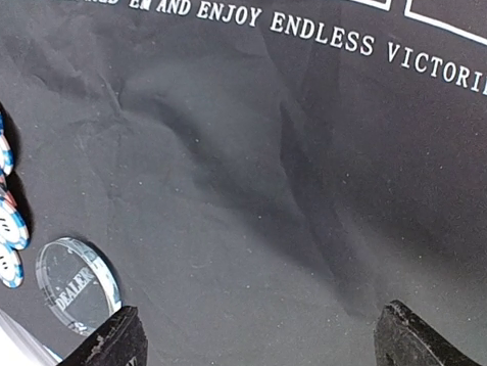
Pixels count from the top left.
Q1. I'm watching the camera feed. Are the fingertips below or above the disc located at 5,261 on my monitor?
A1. below

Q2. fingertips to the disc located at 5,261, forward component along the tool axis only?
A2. 77 millimeters

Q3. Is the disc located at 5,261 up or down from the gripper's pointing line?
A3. down

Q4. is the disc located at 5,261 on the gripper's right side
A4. no

